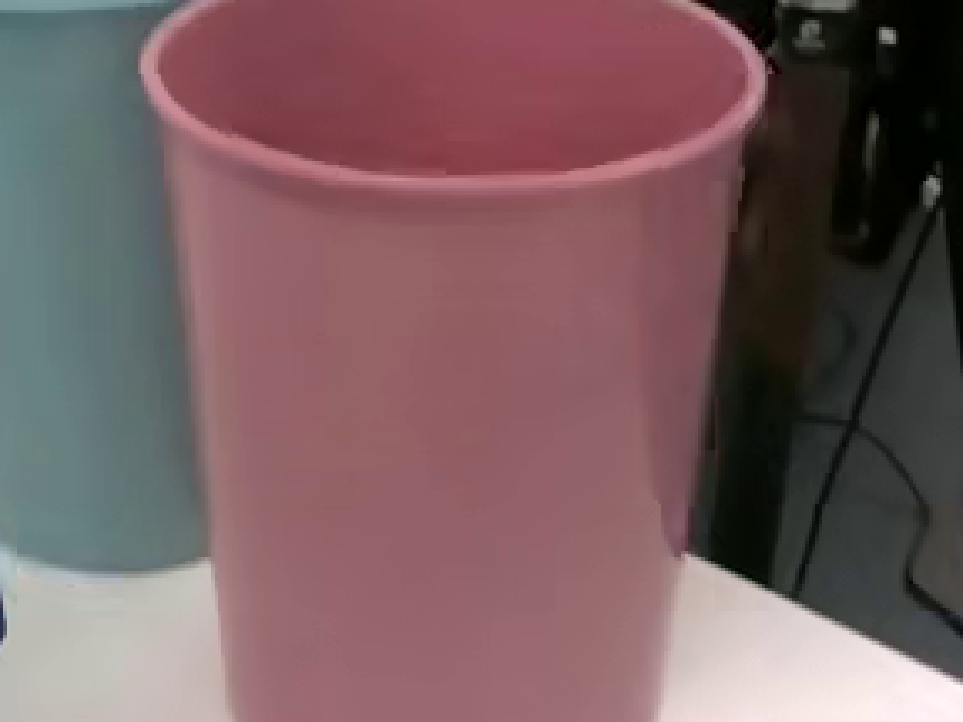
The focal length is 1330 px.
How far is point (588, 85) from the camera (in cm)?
41.8
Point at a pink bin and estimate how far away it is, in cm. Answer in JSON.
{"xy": [451, 310], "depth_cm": 29.8}
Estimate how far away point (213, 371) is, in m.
0.341
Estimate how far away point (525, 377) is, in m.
0.309
